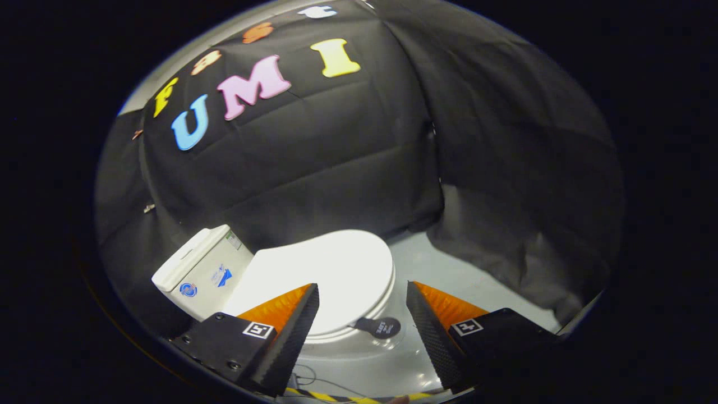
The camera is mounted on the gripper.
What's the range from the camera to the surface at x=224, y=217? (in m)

~0.891 metres

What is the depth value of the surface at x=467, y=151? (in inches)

~26.2 inches

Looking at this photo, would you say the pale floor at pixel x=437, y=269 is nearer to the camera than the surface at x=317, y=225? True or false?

true

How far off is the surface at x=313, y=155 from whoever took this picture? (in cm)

~81.5 centimetres

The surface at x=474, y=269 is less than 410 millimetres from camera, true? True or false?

false

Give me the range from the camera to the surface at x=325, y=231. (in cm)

~102.9 centimetres

